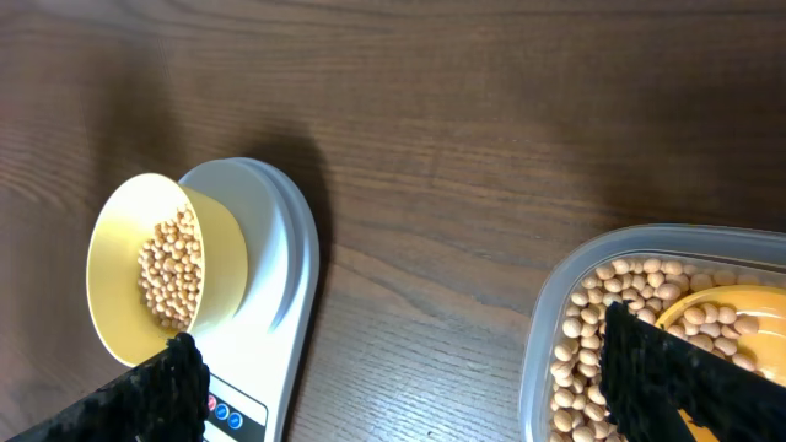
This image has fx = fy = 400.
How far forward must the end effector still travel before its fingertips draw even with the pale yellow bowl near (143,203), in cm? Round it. The axial distance from the jaws to the pale yellow bowl near (143,203) is 18 cm.
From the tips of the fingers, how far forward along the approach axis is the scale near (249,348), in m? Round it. The remaining forward travel before the fingers are even with the scale near (249,348) is 0.14 m.
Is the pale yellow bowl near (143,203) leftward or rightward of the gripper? To grasp the pale yellow bowl near (143,203), the jaws have to slide left.
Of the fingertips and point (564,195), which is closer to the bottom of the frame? The fingertips are closer to the bottom edge than point (564,195).
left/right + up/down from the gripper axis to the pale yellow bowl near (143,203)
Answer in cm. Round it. To line the gripper up with the pale yellow bowl near (143,203) in its own frame, it should move 17 cm left and 3 cm down.
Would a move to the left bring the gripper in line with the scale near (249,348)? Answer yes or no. yes
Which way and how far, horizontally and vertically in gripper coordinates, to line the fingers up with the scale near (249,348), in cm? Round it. The alignment correction needed for the scale near (249,348) in the gripper's frame is 10 cm left and 13 cm down.
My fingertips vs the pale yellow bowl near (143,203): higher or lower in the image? In the image, the fingertips appear lower than the pale yellow bowl near (143,203).
